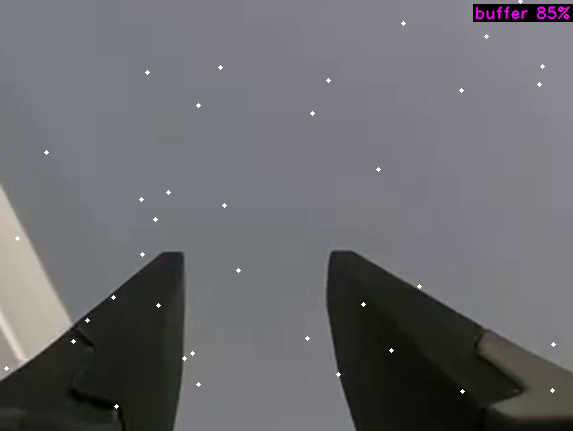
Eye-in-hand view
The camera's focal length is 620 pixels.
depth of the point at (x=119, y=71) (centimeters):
21
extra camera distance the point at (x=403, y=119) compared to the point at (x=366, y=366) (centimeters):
13
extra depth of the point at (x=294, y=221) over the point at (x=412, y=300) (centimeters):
12
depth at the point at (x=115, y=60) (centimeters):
21
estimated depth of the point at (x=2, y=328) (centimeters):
20
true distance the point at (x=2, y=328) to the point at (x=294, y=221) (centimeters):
10
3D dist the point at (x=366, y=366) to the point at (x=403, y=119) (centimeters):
14
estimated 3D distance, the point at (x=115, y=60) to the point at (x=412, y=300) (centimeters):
16
